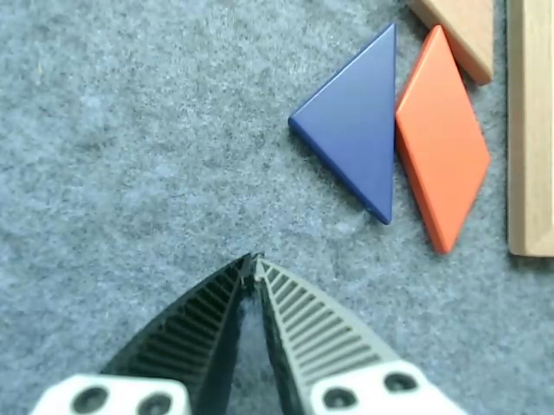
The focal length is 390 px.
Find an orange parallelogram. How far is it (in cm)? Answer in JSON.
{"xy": [441, 143], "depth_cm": 12.7}
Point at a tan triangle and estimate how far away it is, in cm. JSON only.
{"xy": [463, 26], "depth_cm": 12.7}
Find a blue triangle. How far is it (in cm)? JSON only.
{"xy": [355, 138], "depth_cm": 12.5}
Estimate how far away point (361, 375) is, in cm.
7.4
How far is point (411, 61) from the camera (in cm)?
13.6
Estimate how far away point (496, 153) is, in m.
0.14
